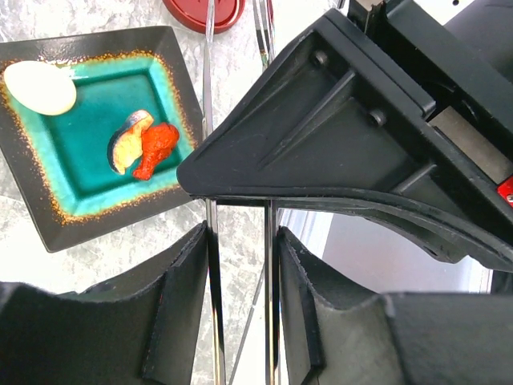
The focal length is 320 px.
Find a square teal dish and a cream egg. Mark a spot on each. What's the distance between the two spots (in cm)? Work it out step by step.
Square teal dish: pixel (125, 71), depth ≈ 36.1 cm
Cream egg: pixel (43, 87), depth ≈ 29.0 cm
Difference in the image plane ≈ 6.4 cm
Depth difference = 36.1 - 29.0 = 7.1 cm
Distance = sqrt(difference in the image plane^2 + depth difference^2) = sqrt(6.4^2 + 7.1^2) = 9.6 cm
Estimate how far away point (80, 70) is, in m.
0.338
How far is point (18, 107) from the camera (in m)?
0.308
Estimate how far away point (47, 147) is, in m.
0.320
